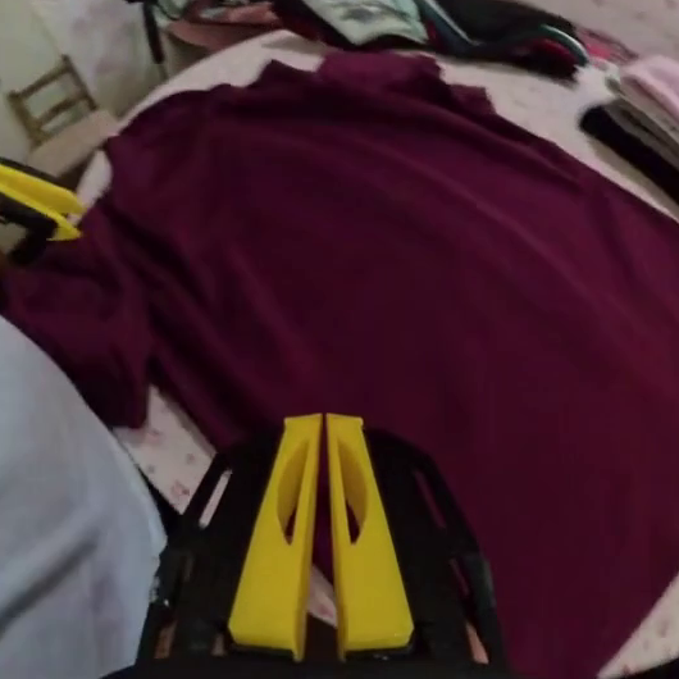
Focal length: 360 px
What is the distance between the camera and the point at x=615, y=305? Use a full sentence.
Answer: The range from the camera to the point at x=615, y=305 is 27.9 centimetres.
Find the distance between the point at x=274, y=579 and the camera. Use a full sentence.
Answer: Looking through the camera, the point at x=274, y=579 is about 5.9 centimetres away.
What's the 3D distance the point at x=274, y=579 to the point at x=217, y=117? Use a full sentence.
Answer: The direct distance between the point at x=274, y=579 and the point at x=217, y=117 works out to 53.6 centimetres.
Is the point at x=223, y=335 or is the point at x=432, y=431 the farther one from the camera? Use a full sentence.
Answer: Of the point at x=223, y=335 and the point at x=432, y=431, the more distant from the viewpoint is the point at x=223, y=335.
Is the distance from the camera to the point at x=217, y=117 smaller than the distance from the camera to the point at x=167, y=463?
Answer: nope
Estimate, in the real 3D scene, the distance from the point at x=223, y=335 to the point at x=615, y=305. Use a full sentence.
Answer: As the crow flies, the point at x=223, y=335 to the point at x=615, y=305 is 34.3 centimetres.
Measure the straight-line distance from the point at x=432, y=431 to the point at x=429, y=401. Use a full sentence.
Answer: The Euclidean distance from the point at x=432, y=431 to the point at x=429, y=401 measures 2.1 centimetres.
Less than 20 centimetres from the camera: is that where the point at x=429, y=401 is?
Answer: nope
